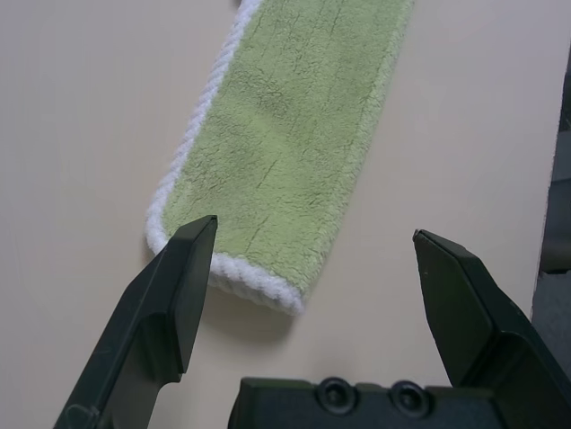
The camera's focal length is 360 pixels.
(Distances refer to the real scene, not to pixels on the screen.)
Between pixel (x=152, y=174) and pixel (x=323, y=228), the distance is 4.3 inches.
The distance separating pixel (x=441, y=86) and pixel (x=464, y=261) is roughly 6.5 inches.
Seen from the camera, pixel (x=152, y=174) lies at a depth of 8.4 inches.
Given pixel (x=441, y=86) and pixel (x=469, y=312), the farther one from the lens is pixel (x=441, y=86).
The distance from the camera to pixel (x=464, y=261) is 3.8 inches.
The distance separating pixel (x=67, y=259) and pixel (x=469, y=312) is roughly 8.0 inches.
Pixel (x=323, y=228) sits 7.0 inches from the camera.
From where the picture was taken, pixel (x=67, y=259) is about 7.9 inches away.
